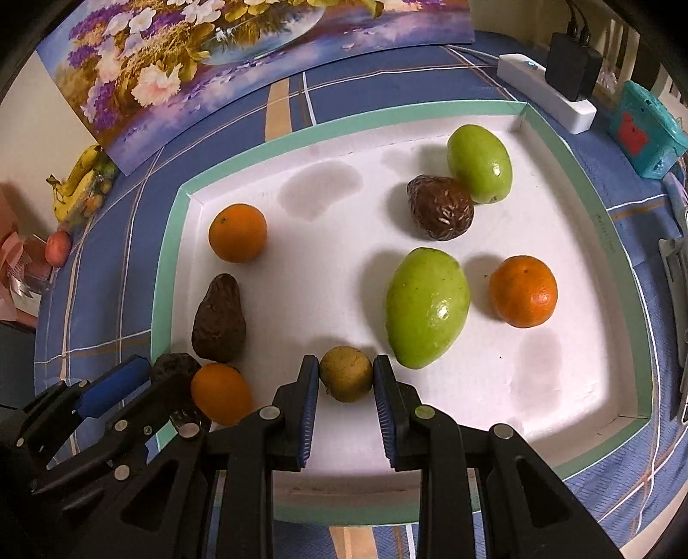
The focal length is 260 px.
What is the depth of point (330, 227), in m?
0.158
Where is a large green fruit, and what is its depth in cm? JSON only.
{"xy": [426, 308], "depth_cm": 9.8}
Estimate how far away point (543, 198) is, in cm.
12.8
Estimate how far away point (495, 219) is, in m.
0.134
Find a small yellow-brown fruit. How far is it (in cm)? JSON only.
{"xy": [346, 373], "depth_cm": 10.9}
